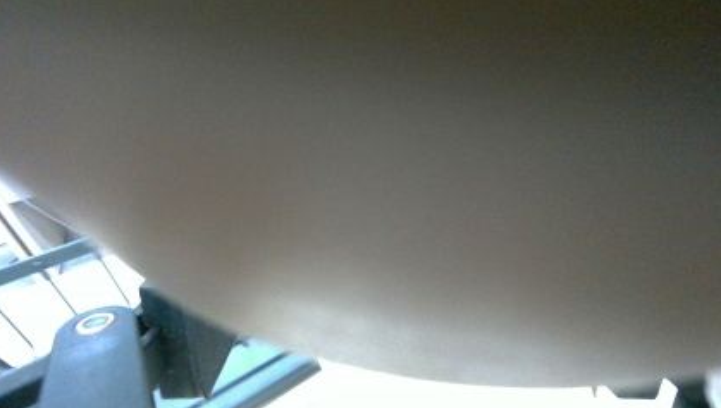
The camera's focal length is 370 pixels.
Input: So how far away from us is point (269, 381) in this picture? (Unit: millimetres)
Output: 232 millimetres
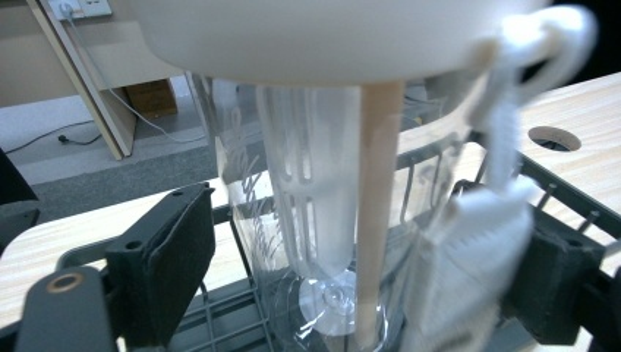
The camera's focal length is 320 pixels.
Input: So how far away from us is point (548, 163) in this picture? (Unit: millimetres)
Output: 333 millimetres
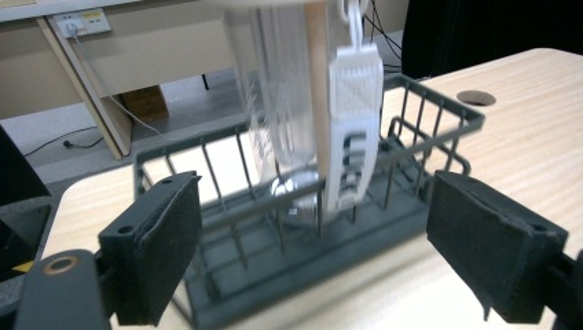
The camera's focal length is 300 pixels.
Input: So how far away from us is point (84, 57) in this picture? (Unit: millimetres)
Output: 1266 millimetres
